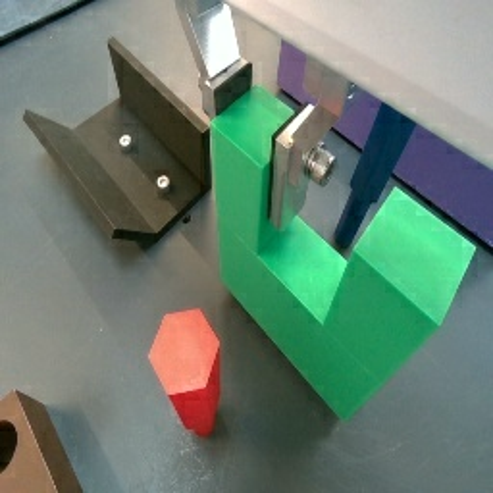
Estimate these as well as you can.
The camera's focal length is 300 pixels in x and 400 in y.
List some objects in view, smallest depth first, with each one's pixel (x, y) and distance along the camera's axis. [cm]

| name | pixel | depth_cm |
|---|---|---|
| red hexagonal block | [183, 355] | 9.5 |
| brown block with hole | [33, 459] | 14.2 |
| purple panel | [461, 187] | 22.9 |
| black metal bracket | [139, 164] | 25.2 |

